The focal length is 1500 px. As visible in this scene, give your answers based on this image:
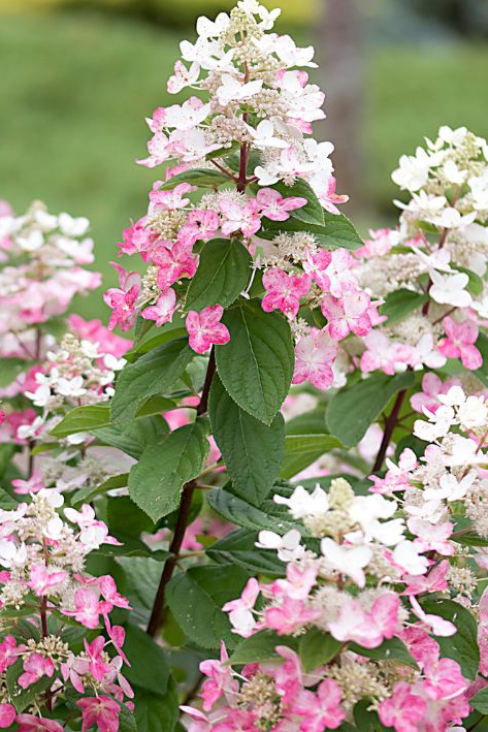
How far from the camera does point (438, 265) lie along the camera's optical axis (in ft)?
4.97

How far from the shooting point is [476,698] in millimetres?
1351

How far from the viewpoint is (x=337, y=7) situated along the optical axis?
615 centimetres

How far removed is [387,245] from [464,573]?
15.4 inches

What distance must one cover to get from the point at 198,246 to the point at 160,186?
9 centimetres

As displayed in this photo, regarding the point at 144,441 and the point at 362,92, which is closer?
the point at 144,441

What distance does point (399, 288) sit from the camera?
5.15 feet

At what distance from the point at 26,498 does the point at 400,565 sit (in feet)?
2.01

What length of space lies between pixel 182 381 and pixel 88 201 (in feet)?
18.5

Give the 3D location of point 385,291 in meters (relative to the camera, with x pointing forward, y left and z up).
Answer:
(1.56, -0.15, 0.08)

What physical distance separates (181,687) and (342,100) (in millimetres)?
4583

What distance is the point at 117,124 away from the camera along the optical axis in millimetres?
8309

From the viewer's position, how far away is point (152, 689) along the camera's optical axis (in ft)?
4.80

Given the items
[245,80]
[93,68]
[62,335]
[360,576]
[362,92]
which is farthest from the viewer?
[93,68]

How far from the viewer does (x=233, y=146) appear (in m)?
1.32

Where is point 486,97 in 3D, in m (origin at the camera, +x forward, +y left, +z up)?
(8.32, -1.36, 1.50)

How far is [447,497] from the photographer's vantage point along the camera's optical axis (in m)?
1.29

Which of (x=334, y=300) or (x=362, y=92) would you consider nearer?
(x=334, y=300)

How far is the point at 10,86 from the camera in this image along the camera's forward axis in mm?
8799

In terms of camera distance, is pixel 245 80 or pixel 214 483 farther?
pixel 214 483

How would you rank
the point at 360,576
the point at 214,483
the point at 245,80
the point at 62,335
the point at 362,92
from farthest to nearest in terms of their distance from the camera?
the point at 362,92 > the point at 62,335 > the point at 214,483 > the point at 245,80 > the point at 360,576

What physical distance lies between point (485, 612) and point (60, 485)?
46 cm

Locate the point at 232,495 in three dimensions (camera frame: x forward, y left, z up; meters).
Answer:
(1.47, 0.01, -0.13)
